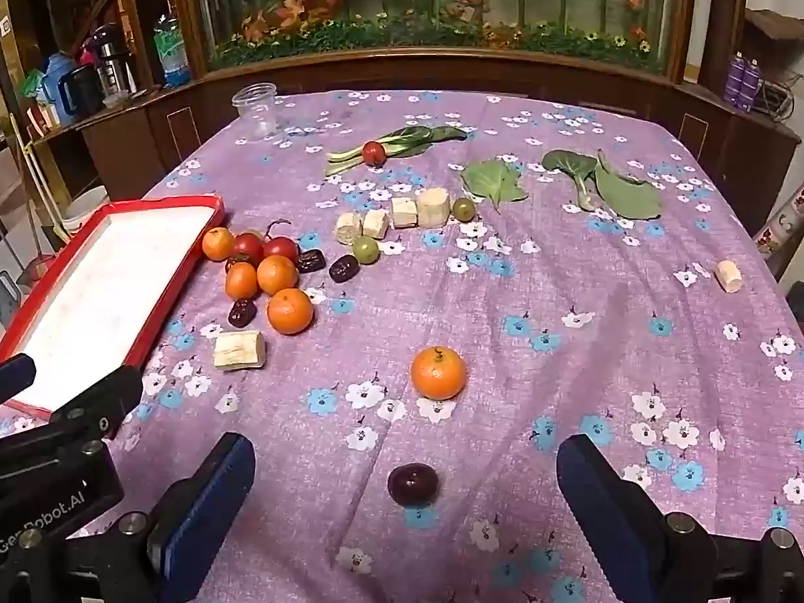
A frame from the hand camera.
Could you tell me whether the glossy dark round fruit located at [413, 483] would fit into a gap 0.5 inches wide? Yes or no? no
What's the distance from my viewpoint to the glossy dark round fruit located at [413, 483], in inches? 8.4 inches
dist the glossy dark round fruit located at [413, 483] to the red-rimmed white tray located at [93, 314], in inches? 14.3 inches
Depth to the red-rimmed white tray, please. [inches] 13.4 inches
